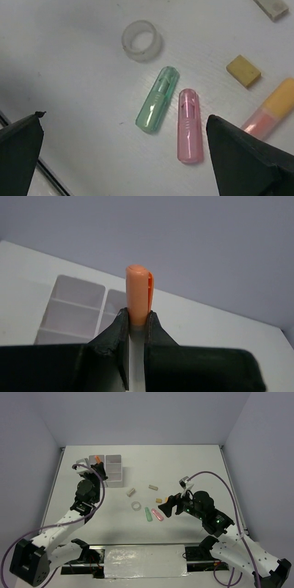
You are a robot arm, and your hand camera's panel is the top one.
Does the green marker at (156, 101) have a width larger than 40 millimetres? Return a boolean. False
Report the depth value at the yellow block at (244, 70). The camera is separated from the yellow block at (244, 70) by 319 millimetres.
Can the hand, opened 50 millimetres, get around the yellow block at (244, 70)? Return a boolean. True
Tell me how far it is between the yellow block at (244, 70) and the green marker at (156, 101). A straight line from the yellow block at (244, 70) to the green marker at (156, 101) would be 106 millimetres long.
